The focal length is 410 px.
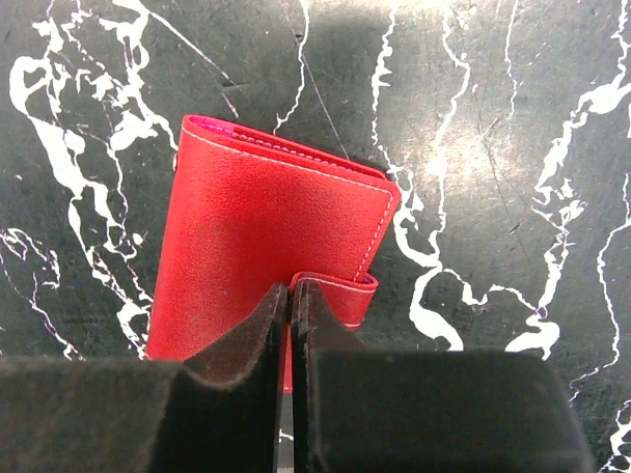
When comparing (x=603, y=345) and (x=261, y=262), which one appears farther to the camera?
(x=603, y=345)

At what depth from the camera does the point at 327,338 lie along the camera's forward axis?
89mm

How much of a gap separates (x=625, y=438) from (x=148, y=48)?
0.882ft

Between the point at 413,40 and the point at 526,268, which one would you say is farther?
the point at 526,268

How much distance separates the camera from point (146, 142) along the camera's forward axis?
0.15m

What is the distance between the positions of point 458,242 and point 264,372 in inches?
4.26

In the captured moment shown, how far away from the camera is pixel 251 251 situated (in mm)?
143

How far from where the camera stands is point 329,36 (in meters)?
0.13

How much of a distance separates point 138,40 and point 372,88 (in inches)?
3.12

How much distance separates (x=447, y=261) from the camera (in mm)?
162

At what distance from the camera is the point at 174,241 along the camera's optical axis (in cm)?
14.3

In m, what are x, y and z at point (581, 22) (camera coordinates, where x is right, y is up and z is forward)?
(0.080, 0.065, 0.123)

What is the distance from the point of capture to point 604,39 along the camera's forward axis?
125mm

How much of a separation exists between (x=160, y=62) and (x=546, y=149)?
0.14m

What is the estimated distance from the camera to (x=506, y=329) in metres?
0.17

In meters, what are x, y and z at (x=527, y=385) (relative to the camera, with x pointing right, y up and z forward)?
(0.017, -0.012, 0.032)

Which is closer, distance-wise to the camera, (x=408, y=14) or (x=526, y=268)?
(x=408, y=14)

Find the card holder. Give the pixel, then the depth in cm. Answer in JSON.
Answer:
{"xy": [264, 221], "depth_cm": 13.8}
